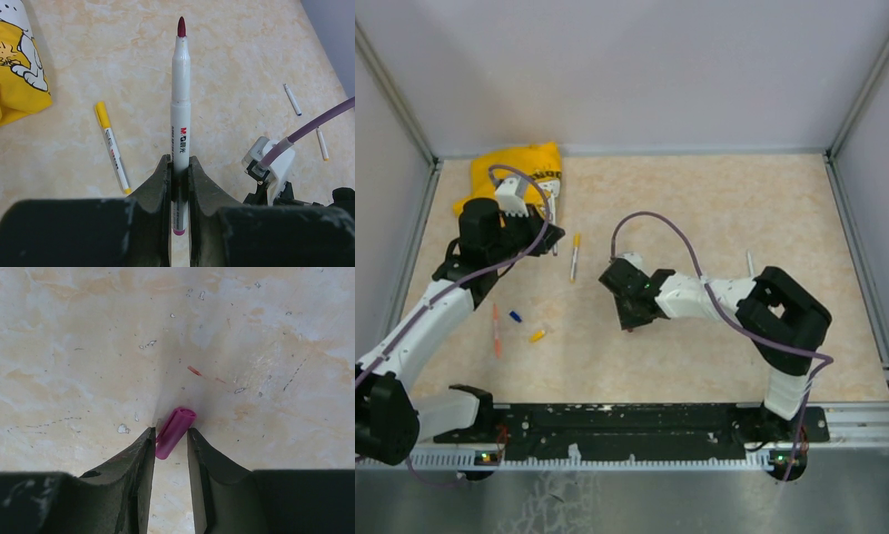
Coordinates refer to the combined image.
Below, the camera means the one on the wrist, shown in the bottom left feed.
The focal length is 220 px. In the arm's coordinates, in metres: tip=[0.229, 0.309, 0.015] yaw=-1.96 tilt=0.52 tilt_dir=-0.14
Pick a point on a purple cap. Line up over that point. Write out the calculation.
Purple cap: at (174, 428)
Spot straight below the gripper: (171, 431)
Error right in the image ≈ 0.003 m
Error up in the image ≈ 0.005 m
Image right, in the arm's axes = (cos(yaw), sin(yaw)) = (cos(-1.96), sin(-1.96)) = (-0.379, -0.925)
Image up, in the arm's axes = (-sin(yaw), cos(yaw)) = (0.925, -0.379)
Move = error right × image right + error up × image up = 0.003 × (-0.379, -0.925) + 0.005 × (0.925, -0.379) = (0.003, -0.005) m
Target = tip + move = (0.229, 0.309) + (0.003, -0.005) = (0.232, 0.304) m
Length of the move = √(0.003² + (-0.005)²) = 0.006 m
Lined up before the move (within 0.02 m)? 0.006 < 0.02, so yes
